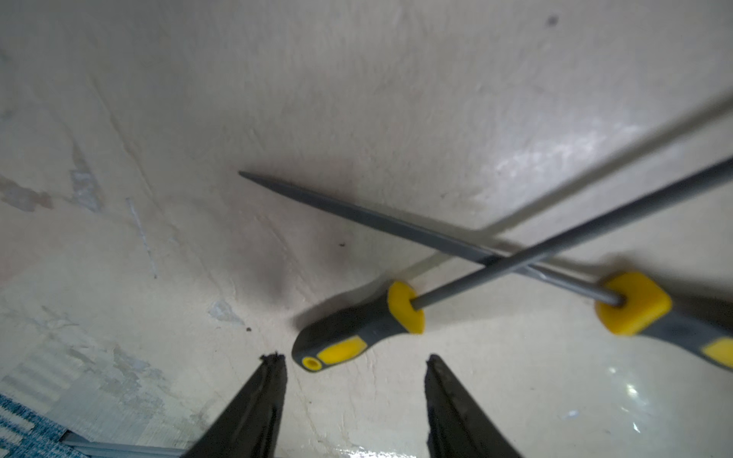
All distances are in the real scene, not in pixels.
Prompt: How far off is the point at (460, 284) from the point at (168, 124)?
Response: From the point at (168, 124) to the point at (460, 284) it is 97 millimetres.

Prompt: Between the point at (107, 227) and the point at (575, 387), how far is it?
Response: The distance of the point at (575, 387) from the point at (107, 227) is about 198 millimetres.

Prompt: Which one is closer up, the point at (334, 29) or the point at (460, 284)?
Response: Comparing the point at (334, 29) with the point at (460, 284), the nearer to the camera is the point at (334, 29).

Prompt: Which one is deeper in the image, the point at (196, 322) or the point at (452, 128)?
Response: Of the point at (452, 128) and the point at (196, 322), the more distant from the viewpoint is the point at (196, 322).

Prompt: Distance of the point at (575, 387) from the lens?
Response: The camera sees the point at (575, 387) at a depth of 105 millimetres.

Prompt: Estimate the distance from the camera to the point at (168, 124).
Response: The point at (168, 124) appears at a camera distance of 72 millimetres.

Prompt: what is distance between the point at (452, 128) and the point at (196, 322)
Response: distance from the point at (452, 128) to the point at (196, 322) is roughly 140 millimetres

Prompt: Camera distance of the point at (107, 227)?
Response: The point at (107, 227) is at a depth of 101 millimetres.

